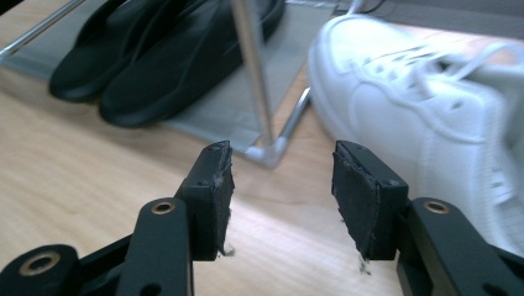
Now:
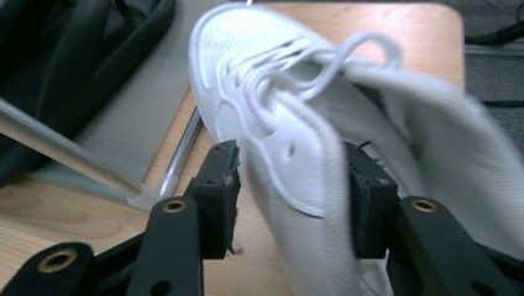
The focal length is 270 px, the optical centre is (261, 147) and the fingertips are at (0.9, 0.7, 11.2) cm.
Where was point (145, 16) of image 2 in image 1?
[262, 17]
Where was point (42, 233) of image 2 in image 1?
[168, 168]
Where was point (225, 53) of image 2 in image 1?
[361, 48]
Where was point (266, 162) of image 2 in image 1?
[426, 114]
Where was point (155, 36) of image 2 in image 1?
[267, 33]
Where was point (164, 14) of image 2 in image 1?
[276, 17]
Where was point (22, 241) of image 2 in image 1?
[152, 171]
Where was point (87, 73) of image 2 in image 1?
[221, 51]
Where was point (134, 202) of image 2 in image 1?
[249, 156]
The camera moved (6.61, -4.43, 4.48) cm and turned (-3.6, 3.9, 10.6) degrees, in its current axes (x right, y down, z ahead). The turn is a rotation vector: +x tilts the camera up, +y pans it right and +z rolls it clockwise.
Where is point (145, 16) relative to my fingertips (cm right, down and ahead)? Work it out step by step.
Match in image 1: (262, 17)
Lens distortion: small
Without the rotation = (262, 17) rotated by (3.6, -3.9, -10.6) degrees = (217, -1)
Parallax in x = 217 − 145 = 72 px
Pixels from centre = 217 − 261 = -44 px
Depth = (focal length × move right − pixels from centre × move ahead) ÷ parallax = (270 × 6.61 − (-44) × 4.48) ÷ 72 = (1784.7 − (-197.12)) ÷ 72 = 1981.82 ÷ 72 = 27.5 cm
Right of the camera ≈ -12.0 cm
Down from the camera ≈ -13.5 cm
From the fingertips = (right, down, depth) − fingertips = (-12.0, -13.5, 27.5) − (0.9, 0.7, 11.2) = (-12.9, -14.2, 16.3) cm
Would the fingertips close on that exact spot? no
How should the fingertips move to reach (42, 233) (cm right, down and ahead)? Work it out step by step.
Match in image 1: (168, 168)
Lens distortion: small
Without the rotation = (168, 168) rotated by (3.6, -3.9, -10.6) degrees = (152, 170)
Parallax in x = 152 − 42 = 110 px
Pixels from centre = 152 − 261 = -109 px
Depth = (focal length × move right − pixels from centre × move ahead) ÷ parallax = (270 × 6.61 − (-109) × 4.48) ÷ 110 = (1784.7 − (-488.32)) ÷ 110 = 2273.02 ÷ 110 = 20.7 cm
Right of the camera ≈ -17.0 cm
Down from the camera ≈ 6.7 cm
From the fingertips = (right, down, depth) − fingertips = (-17.0, 6.7, 20.7) − (0.9, 0.7, 11.2) = (-17.9, 6.0, 9.5) cm
Would the fingertips close on that exact spot? no
